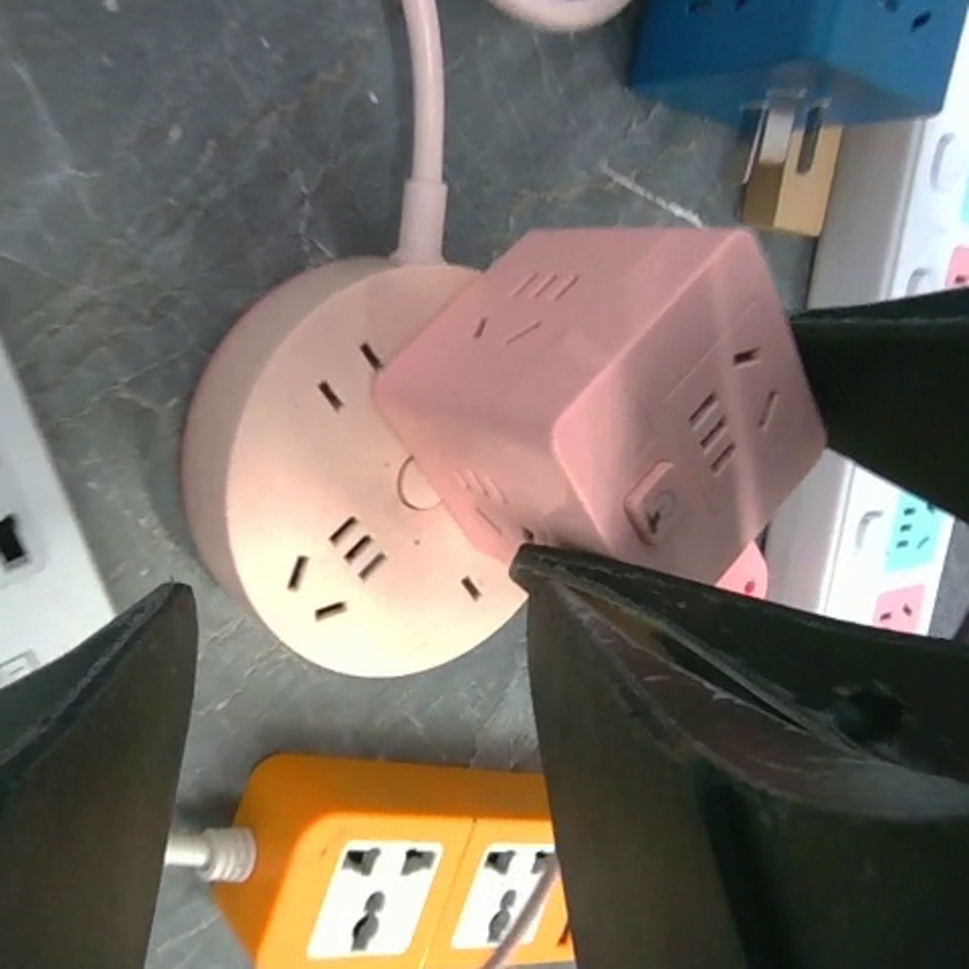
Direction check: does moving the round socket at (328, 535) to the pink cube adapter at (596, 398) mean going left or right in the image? right
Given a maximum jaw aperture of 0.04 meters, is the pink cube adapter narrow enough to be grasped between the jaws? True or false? False
